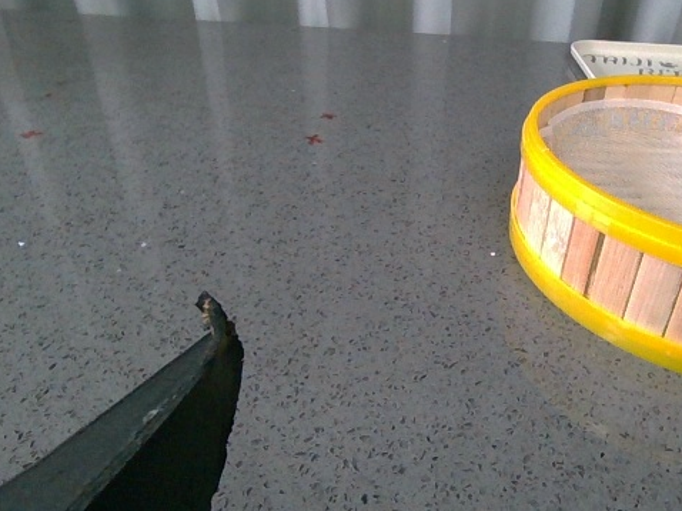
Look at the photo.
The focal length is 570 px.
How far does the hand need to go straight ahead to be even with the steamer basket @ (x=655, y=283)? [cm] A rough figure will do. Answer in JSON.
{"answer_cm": 11}
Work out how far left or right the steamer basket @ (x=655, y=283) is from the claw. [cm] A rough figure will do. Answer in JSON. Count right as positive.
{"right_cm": 9}
